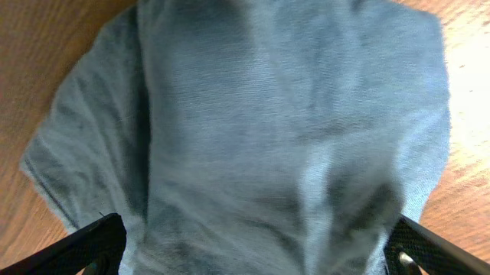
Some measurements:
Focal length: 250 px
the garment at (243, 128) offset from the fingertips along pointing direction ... 0.022 meters
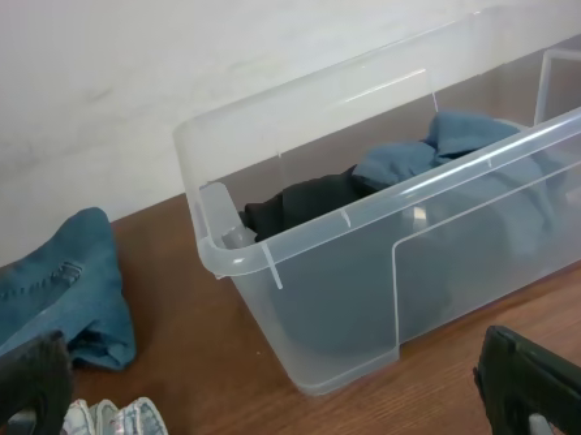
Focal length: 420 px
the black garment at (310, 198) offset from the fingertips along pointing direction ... 0.288 meters
